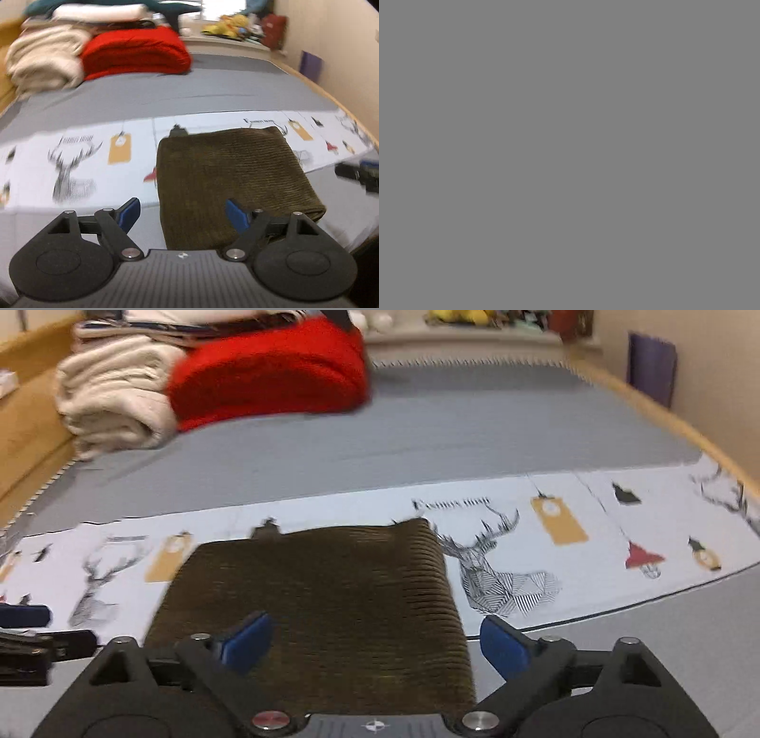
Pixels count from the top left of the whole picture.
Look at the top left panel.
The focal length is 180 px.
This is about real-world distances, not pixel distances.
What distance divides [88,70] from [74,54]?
129 mm

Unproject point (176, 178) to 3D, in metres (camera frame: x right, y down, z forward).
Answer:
(-0.021, 0.040, 0.297)

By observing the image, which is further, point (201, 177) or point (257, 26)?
point (257, 26)

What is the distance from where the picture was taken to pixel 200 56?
120.7cm

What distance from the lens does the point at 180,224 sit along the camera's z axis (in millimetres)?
243

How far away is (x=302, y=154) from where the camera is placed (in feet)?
1.511

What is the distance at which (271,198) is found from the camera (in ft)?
0.959

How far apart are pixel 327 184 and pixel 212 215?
0.365 m

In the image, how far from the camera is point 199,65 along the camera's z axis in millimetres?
1023

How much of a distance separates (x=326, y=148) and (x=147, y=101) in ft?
2.250

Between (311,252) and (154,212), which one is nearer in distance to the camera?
(311,252)

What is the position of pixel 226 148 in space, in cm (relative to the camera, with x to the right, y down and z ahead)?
(7.8, -1.2, 36.5)

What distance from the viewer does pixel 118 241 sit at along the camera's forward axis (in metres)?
0.065

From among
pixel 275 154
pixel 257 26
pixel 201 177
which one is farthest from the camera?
pixel 257 26

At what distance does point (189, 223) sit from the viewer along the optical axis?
0.806 ft

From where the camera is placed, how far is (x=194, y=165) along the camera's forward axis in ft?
1.056

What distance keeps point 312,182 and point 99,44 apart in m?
1.003
